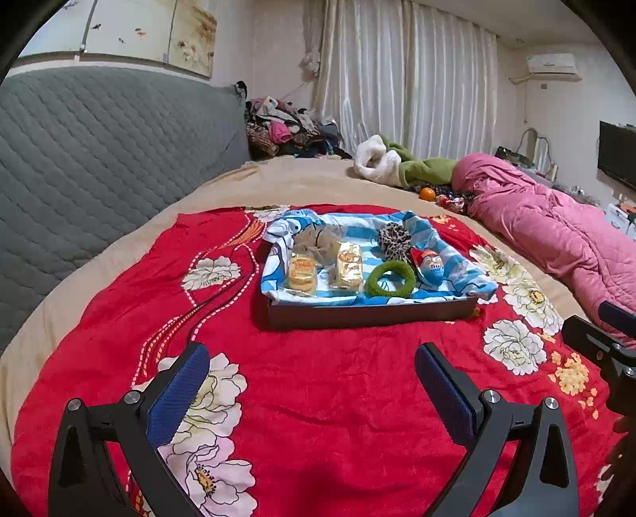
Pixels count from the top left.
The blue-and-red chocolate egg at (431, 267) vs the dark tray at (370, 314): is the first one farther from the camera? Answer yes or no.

yes

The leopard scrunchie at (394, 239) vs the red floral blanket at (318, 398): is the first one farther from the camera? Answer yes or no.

yes

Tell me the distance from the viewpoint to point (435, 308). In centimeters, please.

30.6 centimeters

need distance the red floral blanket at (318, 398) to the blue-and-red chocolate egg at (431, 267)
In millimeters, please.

268 millimeters

